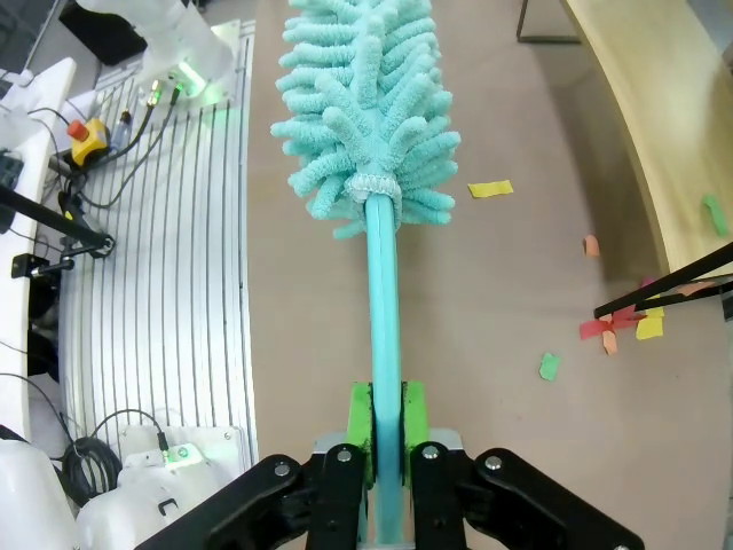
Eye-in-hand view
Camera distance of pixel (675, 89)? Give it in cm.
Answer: It's 28.7 cm away.
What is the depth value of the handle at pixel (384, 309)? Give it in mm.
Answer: I'd say 143 mm.
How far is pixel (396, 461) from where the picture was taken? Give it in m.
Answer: Approximately 0.135 m.
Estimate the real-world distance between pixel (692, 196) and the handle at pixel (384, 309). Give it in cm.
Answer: That's roughly 31.0 cm.
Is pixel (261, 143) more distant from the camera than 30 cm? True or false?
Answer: True.
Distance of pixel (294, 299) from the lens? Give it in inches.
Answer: Maybe 18.5 in.
